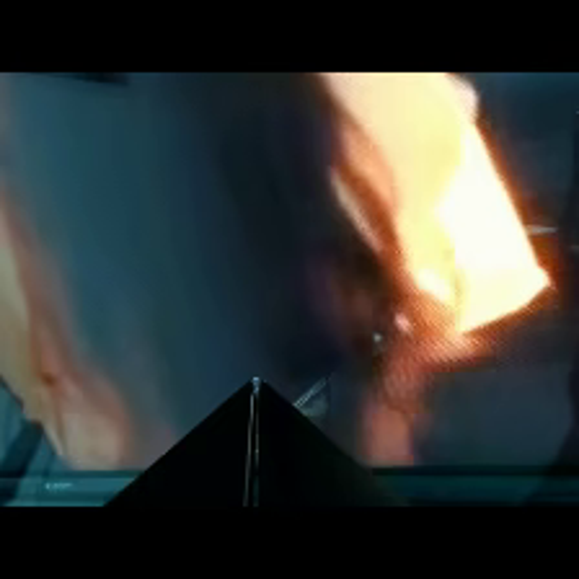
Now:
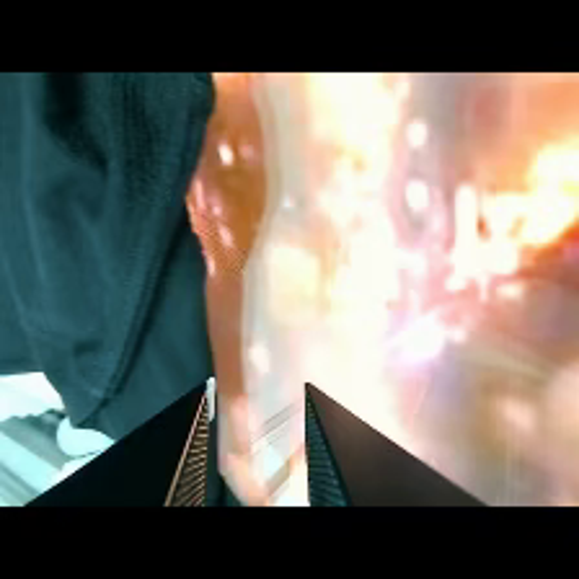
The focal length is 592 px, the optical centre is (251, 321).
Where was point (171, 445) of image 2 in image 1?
on the gripper
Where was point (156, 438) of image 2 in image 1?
on the gripper
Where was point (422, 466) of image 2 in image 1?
on the gripper
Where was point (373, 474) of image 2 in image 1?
on the gripper
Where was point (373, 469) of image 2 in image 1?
on the gripper
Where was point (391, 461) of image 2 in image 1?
on the gripper
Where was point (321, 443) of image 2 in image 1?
on the gripper
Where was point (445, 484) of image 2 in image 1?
on the gripper
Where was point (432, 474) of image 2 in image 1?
on the gripper
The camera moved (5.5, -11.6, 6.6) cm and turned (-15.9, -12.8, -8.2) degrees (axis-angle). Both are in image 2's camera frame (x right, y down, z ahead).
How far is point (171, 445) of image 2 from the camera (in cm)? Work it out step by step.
Same point in image 1: it moves with the camera, so can't triangulate
Estimated depth ~ 14.8 cm
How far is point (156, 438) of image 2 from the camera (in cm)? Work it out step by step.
Same point in image 1: it moves with the camera, so can't triangulate
Estimated depth ~ 15.1 cm
